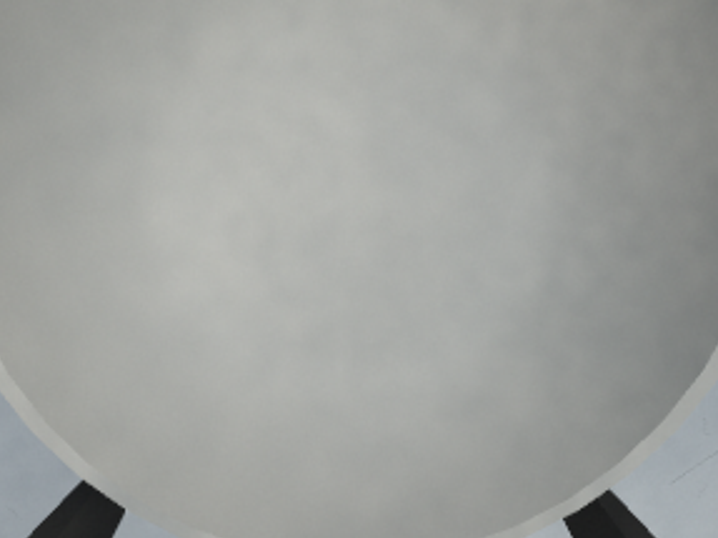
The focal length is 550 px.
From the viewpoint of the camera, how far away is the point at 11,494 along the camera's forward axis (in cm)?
11.4

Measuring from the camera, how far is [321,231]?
0.098 m

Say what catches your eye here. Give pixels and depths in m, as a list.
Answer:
- bowl [356,181]: 0.096 m

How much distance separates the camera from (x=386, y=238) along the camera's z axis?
3.88 inches

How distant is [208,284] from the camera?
0.099 meters

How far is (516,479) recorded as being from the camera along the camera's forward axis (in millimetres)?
93
